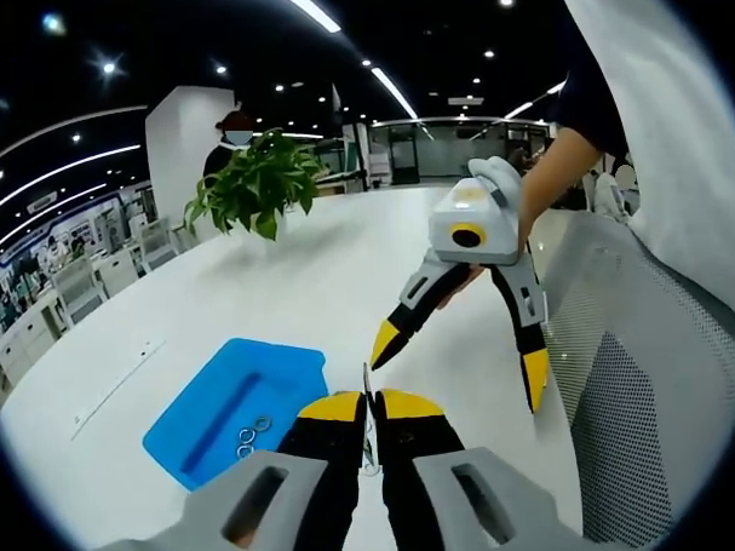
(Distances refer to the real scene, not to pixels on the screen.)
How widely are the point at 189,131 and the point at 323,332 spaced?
3.37 m

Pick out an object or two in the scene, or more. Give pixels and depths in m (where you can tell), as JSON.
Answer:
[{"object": "potted plant", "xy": [257, 184], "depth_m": 0.501}, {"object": "mesh chair", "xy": [655, 383]}]

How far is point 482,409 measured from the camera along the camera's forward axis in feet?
0.64

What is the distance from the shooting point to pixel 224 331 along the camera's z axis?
36.0cm

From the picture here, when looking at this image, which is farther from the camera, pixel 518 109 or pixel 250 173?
pixel 518 109

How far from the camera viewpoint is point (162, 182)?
2404mm

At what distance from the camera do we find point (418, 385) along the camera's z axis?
0.24 metres

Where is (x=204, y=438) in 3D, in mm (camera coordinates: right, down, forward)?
(-163, 162, 176)

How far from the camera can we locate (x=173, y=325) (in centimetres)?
38.7

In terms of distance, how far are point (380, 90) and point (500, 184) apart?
519.8 cm

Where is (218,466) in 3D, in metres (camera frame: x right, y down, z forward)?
(-0.135, 0.173, 0.152)

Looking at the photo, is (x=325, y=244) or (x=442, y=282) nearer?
(x=442, y=282)

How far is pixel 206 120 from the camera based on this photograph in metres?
2.38

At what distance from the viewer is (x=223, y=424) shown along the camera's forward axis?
0.651ft

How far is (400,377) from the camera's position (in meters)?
0.25

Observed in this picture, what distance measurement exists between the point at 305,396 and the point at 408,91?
5.57m

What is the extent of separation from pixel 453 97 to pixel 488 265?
5.96m

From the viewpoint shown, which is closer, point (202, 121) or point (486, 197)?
point (486, 197)
